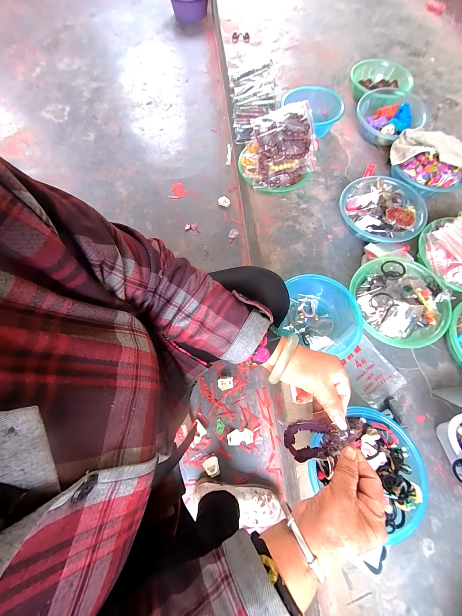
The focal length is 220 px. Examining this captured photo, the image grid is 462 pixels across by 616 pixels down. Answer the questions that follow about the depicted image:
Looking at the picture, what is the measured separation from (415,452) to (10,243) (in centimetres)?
68.9

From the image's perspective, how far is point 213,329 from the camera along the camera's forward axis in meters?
0.296

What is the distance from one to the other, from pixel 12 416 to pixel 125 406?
3.64 inches

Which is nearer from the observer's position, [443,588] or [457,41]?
[443,588]

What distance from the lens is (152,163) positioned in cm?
111.7

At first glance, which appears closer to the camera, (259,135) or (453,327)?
(453,327)

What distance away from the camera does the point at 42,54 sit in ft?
5.072

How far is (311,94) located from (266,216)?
51.4cm

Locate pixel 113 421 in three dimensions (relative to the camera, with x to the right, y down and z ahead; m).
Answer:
(-0.098, 0.094, 0.187)

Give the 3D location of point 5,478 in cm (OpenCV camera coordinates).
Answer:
(-11.8, 9.0, 11.8)

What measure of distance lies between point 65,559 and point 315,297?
24.34 inches

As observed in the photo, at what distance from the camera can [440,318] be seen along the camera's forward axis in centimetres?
55.3

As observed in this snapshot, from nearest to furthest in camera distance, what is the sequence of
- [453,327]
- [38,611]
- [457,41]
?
[38,611] → [453,327] → [457,41]

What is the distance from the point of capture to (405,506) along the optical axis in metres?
0.428

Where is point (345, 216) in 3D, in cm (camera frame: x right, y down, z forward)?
(34.9, -27.9, 68.3)

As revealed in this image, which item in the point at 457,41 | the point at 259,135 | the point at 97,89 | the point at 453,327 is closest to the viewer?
the point at 453,327

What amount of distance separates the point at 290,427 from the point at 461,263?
61.7 centimetres

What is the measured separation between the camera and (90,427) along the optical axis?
170 millimetres

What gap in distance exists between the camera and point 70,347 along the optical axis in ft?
0.539

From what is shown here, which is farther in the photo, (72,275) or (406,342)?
(406,342)

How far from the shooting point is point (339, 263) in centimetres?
67.9

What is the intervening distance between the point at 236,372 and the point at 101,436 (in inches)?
23.83

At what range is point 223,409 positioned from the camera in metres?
0.716
